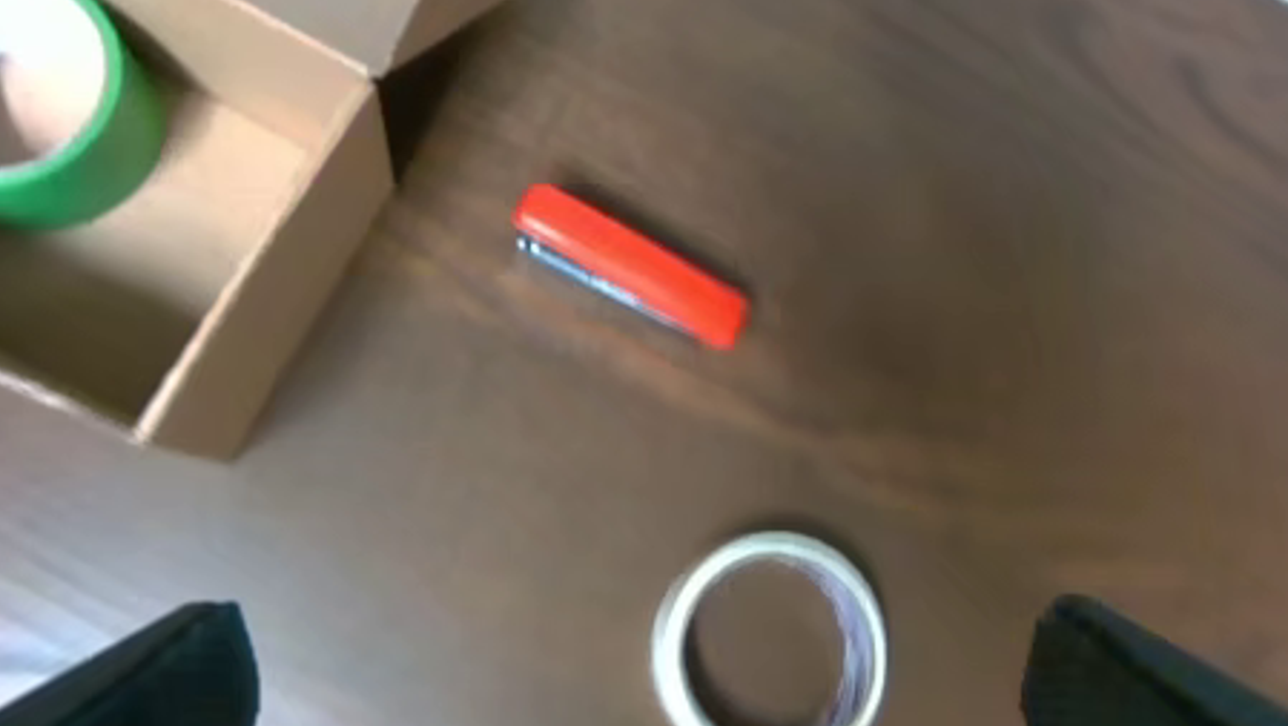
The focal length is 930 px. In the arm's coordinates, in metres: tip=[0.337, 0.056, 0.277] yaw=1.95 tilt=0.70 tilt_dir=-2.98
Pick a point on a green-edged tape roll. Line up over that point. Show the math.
Green-edged tape roll: at (1, 101)
Spot straight below the gripper: (505, 596)
Gap right in the picture ≈ -0.210 m
Gap up in the picture ≈ 0.190 m
Picture right, in the arm's axes = (cos(yaw), sin(yaw)) = (cos(1.95), sin(1.95)) = (-0.370, 0.929)
Picture up, in the arm's axes = (-sin(yaw), cos(yaw)) = (-0.929, -0.370)
Move = gap right * picture right + gap up * picture up = -0.210 * (-0.370, 0.929) + 0.190 * (-0.929, -0.370) = (-0.099, -0.265) m
Target = tip + move = (0.337, 0.056) + (-0.099, -0.265) = (0.238, -0.209) m
Length of the move = sqrt((-0.099)^2 + (-0.265)^2) = 0.283 m
Lined up before moving (within 0.02 m)? 0.283 >= 0.02, so no
